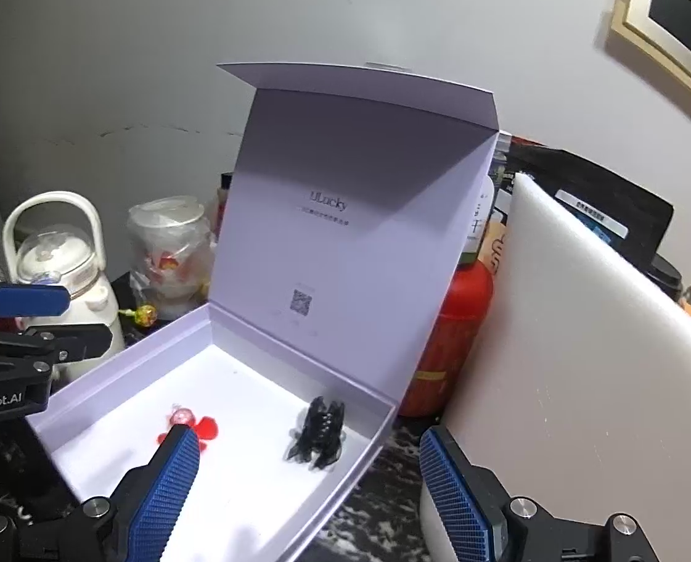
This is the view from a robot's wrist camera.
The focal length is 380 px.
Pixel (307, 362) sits 0.332 m from the camera.
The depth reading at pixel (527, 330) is 0.200 m.
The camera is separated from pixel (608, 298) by 0.136 m.
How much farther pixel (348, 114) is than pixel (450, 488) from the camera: 0.200 m.
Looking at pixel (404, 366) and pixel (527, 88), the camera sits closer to pixel (404, 366).
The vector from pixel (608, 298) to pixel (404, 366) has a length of 0.177 m.
